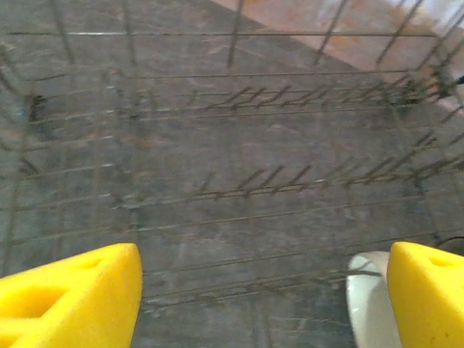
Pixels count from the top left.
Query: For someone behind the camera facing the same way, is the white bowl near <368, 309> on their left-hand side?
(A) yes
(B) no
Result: B
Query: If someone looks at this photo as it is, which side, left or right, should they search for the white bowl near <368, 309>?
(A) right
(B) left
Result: A
